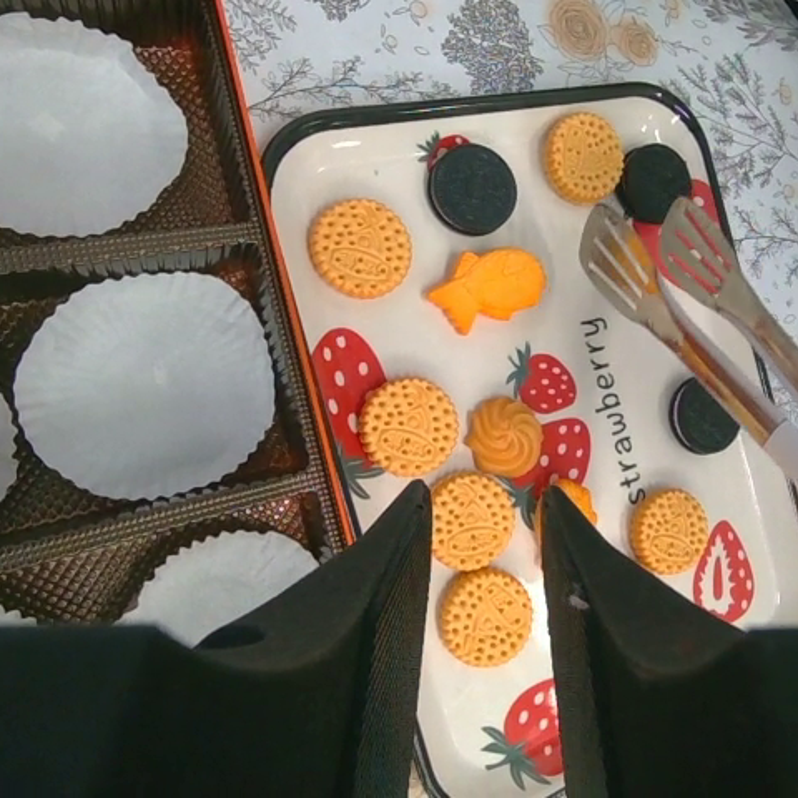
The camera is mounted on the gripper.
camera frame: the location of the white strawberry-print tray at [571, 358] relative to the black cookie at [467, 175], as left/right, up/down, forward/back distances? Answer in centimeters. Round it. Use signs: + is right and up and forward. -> 6, -9, 3
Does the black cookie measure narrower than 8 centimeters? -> yep
